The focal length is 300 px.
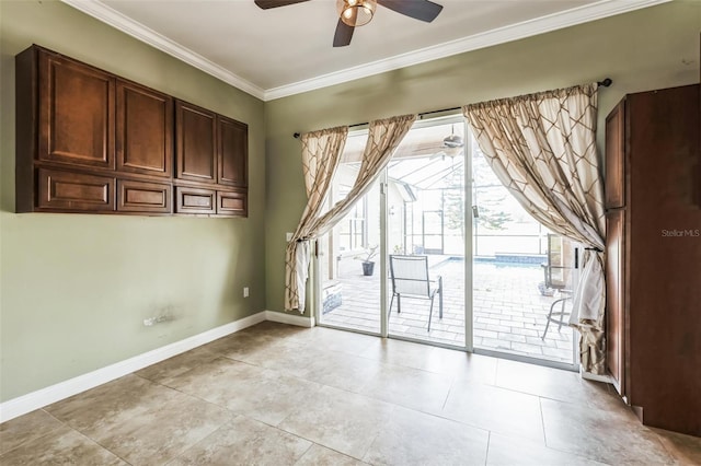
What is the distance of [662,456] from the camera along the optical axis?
64.8 inches

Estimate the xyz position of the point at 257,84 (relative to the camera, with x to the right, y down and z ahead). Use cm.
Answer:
(-119, -192, 383)

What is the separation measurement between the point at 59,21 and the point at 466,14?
3192 mm

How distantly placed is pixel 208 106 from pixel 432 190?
2.68 metres

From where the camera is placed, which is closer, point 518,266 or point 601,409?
point 601,409

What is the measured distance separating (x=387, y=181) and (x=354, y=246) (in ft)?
3.56

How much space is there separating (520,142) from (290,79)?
272 centimetres

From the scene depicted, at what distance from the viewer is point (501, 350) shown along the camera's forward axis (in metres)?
2.92

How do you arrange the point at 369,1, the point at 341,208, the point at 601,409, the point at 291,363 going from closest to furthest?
the point at 369,1 < the point at 601,409 < the point at 291,363 < the point at 341,208

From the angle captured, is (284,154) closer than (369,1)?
No

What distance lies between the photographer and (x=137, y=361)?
8.80 ft

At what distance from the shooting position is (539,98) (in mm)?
2576

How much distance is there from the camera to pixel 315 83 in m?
3.66

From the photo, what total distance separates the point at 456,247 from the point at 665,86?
201 cm

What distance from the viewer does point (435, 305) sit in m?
3.40

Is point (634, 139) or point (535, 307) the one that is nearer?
point (634, 139)

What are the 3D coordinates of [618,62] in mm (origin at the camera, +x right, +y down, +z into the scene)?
(2158, -1372, 2391)

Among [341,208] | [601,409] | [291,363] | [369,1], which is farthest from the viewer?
[341,208]

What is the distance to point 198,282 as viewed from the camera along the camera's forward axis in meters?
3.25

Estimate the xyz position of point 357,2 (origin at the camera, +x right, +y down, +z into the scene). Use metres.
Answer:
(0.04, -1.35, 1.74)

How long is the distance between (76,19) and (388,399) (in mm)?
3768

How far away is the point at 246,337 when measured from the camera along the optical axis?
3461 millimetres

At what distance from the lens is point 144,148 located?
8.14 feet
